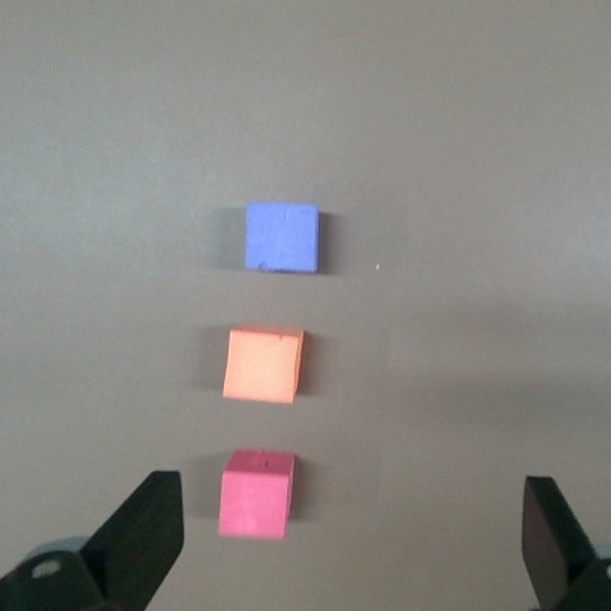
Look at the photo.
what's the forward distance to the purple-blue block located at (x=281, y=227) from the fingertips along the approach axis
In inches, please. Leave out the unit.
13.9
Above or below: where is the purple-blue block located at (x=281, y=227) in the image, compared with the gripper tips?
above
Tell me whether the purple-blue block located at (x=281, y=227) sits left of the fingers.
yes
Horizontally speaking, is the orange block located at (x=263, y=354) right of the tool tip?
no
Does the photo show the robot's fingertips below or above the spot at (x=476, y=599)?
above
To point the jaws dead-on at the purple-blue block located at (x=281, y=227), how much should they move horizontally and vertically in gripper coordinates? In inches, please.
3.4 to the left / 3.4 up
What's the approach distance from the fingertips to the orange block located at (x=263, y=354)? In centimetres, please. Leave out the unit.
35.0
